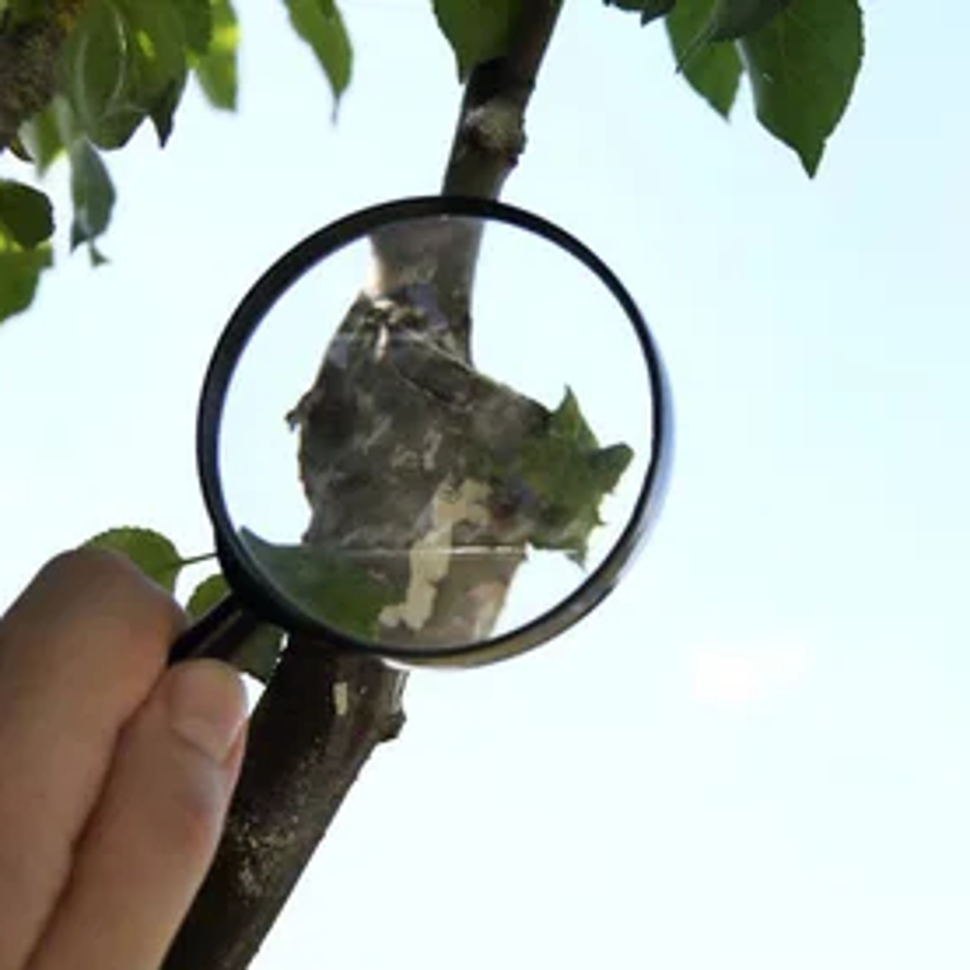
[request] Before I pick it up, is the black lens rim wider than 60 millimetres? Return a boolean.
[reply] true
